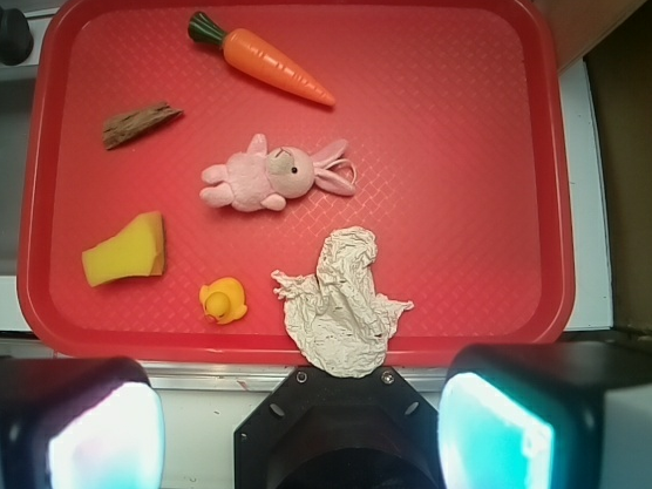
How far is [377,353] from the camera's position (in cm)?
26.1

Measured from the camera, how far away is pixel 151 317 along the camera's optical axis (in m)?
0.28

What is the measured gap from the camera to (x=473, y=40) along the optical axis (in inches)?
12.31

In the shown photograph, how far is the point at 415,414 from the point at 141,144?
283 mm

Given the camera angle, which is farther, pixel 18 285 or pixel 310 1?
pixel 310 1

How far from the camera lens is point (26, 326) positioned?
0.904 feet

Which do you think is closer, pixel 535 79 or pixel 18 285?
pixel 18 285

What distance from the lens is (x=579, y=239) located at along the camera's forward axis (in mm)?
306

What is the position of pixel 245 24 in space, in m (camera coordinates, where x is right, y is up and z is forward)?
(-0.064, 0.180, 0.303)

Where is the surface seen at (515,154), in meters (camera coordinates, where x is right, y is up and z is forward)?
(0.147, 0.070, 0.306)

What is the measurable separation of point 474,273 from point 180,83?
271mm

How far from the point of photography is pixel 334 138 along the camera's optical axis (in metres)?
0.30

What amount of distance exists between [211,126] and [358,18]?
0.484 feet

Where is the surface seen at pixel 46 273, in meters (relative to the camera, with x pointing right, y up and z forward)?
(-0.215, -0.023, 0.274)

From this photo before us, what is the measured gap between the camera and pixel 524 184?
0.30 metres

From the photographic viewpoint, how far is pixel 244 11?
30.4cm

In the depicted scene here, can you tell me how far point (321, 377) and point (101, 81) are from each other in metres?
0.29

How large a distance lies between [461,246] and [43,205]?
321 millimetres

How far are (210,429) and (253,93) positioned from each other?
0.26 meters

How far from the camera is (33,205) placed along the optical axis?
267mm
